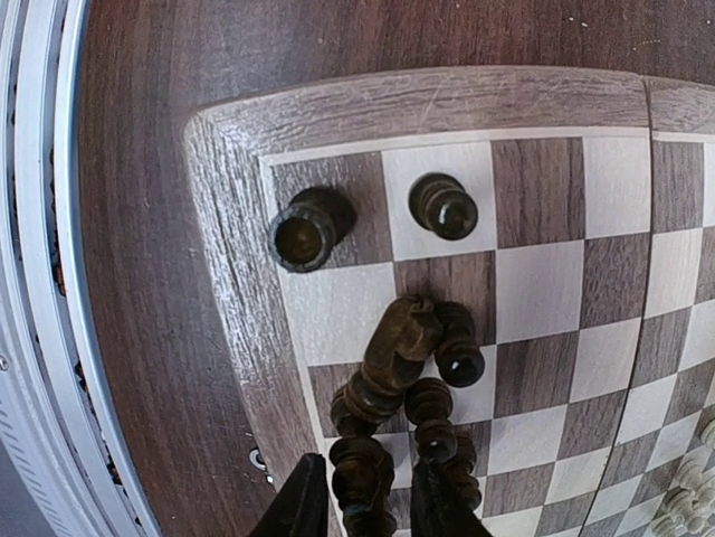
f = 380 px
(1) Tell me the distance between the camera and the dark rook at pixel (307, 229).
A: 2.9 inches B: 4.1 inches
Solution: A: 2.9 inches
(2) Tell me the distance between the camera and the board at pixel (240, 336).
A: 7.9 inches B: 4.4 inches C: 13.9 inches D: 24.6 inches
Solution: B: 4.4 inches
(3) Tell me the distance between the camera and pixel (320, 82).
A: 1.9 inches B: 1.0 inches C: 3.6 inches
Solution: C: 3.6 inches
